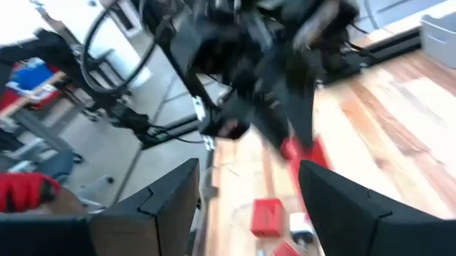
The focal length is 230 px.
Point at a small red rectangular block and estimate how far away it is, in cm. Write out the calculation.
Pixel: (268, 206)
Opposite edges: (267, 198), (267, 236)
Size in pixels = 236 - 198 = 38 px
Actual size ≈ 5.9 cm
Depth = focal length × actual size / size in pixels = 230 × 5.9 / 38 = 35.7 cm
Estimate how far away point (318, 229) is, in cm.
8.8
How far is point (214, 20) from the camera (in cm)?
18.2
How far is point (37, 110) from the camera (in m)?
3.439
